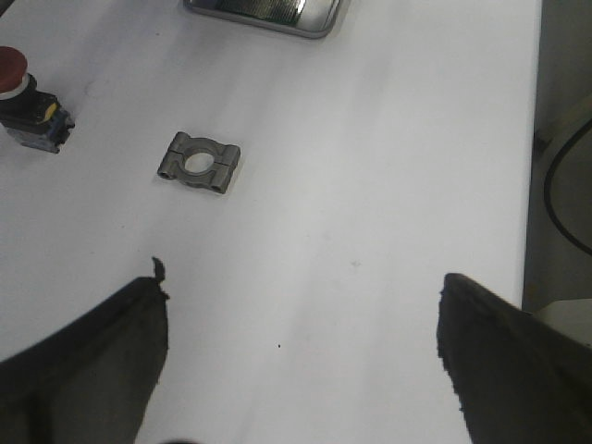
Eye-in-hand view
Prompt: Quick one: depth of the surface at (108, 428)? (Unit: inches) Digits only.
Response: 3.4

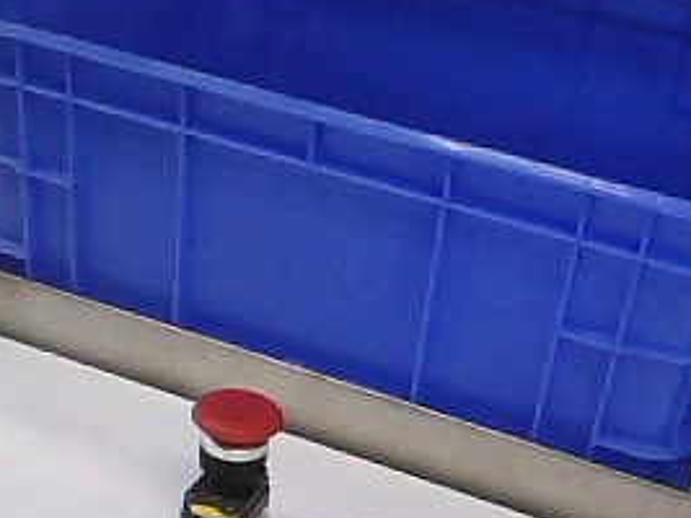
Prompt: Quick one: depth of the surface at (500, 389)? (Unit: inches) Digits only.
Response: 24.0

